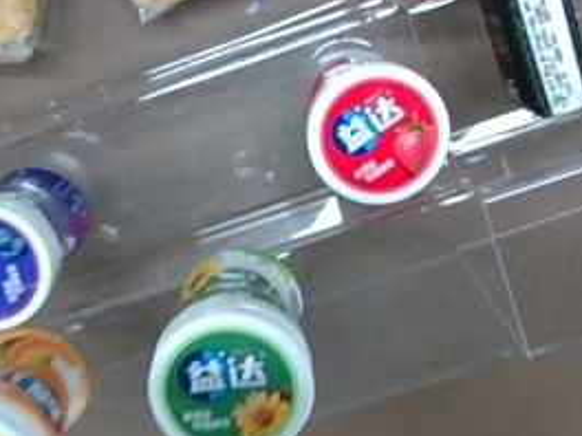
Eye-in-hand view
Under 20 cm from the camera, the spot at [349, 104]? -> no
Estimate the camera's range to the spot at [192, 42]. Give it in cm. -> approximately 48.2 cm
Quick check: how far is the spot at [243, 234] from the spot at [349, 104], in cm? -> approximately 19.0 cm
Is the spot at [54, 423] at a shallower depth than the spot at [89, 109]? -> yes
the camera and the spot at [296, 201] more than 24 cm apart? -> yes
